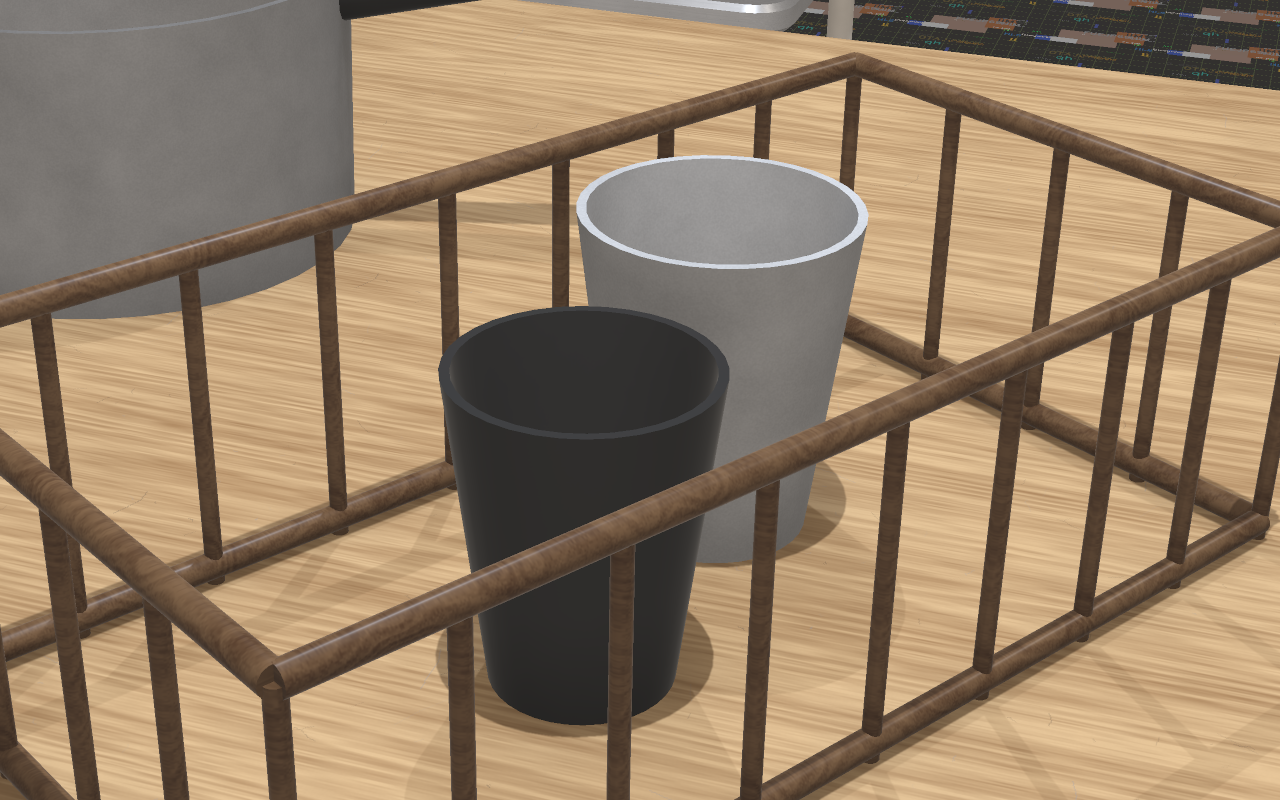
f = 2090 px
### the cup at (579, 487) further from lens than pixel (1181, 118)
No.

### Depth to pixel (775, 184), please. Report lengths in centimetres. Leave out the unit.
67.3

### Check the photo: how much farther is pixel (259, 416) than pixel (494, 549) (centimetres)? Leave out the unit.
18.0

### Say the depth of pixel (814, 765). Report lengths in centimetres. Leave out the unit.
55.6

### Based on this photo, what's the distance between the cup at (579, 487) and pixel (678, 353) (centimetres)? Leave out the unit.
6.7

